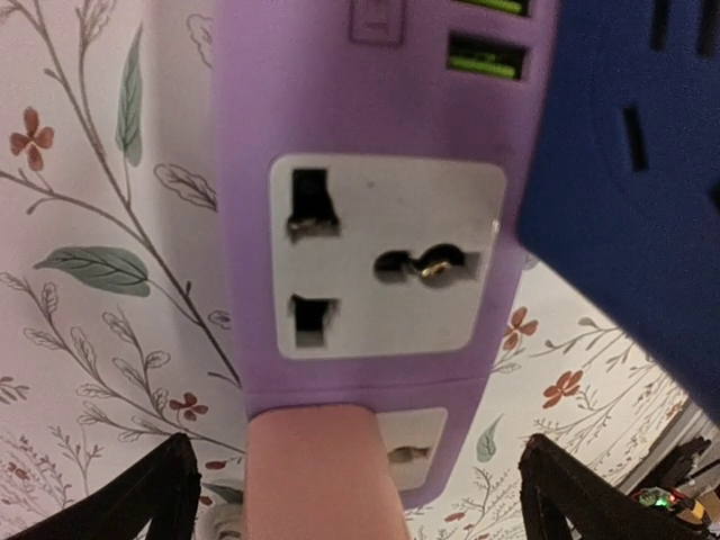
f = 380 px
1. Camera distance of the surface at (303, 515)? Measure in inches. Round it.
Roughly 2in.
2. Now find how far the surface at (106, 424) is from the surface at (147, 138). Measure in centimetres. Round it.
Around 10cm, point to point.
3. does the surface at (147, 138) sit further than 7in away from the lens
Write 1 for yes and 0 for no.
0
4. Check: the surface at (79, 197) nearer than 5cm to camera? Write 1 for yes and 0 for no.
0
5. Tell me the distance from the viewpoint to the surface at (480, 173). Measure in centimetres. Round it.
It's roughly 5cm from the lens.
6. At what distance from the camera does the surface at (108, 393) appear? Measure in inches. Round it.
4in or so.
